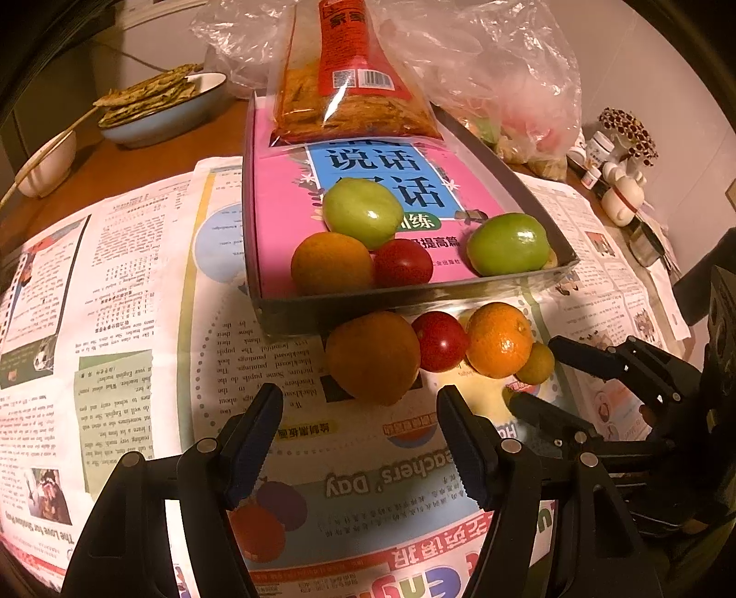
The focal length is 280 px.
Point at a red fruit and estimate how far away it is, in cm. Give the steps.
Position in the image: (443, 339)
Edge pixels: (436, 311), (448, 369)
Size in pixels = sqrt((448 - 436)**2 + (369 - 311)**2) = 59 px
True size ~ 3.0 cm
Distance from the camera = focal length * true size / size in pixels = 280 * 3.0 / 59 = 14.2 cm
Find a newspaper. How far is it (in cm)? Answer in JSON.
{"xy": [359, 486], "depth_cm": 11.4}
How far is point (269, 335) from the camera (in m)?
0.14
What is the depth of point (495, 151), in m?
0.30
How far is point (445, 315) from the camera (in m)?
0.14
